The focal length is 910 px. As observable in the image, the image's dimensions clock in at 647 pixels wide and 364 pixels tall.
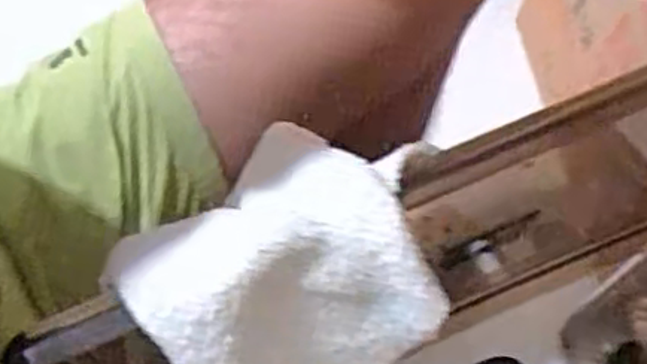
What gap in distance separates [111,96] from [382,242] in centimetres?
30.1

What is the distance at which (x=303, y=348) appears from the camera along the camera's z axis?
0.284 metres

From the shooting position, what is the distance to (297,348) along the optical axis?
283mm

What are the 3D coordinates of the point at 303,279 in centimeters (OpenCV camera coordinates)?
(-0.6, 2.9, 27.3)

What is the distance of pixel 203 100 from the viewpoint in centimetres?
53.8

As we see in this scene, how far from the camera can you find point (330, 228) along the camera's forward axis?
0.268 metres

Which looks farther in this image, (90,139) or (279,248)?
(90,139)

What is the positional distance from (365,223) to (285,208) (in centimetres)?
2.4

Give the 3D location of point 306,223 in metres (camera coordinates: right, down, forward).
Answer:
(-0.005, 0.012, 0.266)

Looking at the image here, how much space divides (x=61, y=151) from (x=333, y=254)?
0.303 m

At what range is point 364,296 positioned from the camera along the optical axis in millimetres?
279

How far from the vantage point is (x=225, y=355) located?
0.268m

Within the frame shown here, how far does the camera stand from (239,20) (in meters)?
0.533

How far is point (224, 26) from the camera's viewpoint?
1.744 ft

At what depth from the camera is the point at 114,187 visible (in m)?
0.528

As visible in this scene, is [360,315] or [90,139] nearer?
[360,315]

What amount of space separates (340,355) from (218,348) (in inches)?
1.88

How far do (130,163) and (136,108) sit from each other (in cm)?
3.2

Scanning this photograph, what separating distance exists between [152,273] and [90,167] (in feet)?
0.909

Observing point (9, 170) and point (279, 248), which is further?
point (9, 170)

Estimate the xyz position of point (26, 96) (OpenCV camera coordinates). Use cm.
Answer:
(-18.3, -5.3, 54.7)
